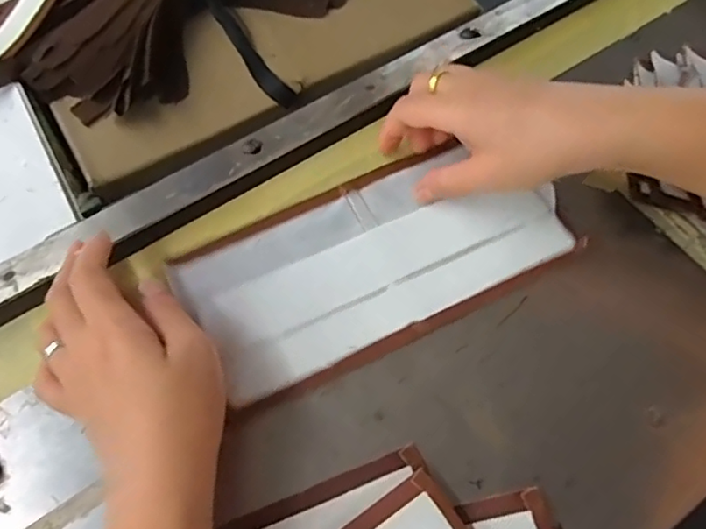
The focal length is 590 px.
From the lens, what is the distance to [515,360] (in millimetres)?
330

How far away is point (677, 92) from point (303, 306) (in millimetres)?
220

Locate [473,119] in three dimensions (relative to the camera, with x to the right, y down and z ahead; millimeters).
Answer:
(64, -78, 317)

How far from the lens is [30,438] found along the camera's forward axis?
11.64 inches

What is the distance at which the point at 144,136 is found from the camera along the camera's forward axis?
0.546 meters

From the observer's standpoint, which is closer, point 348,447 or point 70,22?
point 348,447

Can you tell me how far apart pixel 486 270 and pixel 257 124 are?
1.026 feet

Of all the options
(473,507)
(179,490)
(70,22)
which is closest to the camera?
(179,490)

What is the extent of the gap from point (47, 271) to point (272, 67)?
1.145ft

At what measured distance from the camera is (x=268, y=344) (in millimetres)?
320

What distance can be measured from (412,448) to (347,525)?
0.049m

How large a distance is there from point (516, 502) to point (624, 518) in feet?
0.183

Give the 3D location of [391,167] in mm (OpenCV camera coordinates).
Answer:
(24, -62, 377)

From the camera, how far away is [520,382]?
32.6 cm

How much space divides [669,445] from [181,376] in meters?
0.249

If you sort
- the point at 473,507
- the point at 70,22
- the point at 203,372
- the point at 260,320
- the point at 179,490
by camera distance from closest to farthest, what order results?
the point at 179,490 < the point at 203,372 < the point at 473,507 < the point at 260,320 < the point at 70,22

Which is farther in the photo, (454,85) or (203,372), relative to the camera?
(454,85)

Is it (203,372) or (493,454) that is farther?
(493,454)

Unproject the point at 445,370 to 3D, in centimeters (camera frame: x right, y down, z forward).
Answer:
(5.0, 5.8, 32.2)

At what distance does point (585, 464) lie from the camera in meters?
0.307

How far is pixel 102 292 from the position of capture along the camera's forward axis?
0.264 m

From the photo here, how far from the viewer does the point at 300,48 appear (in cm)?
60.3

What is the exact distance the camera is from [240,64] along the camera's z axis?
22.72 inches
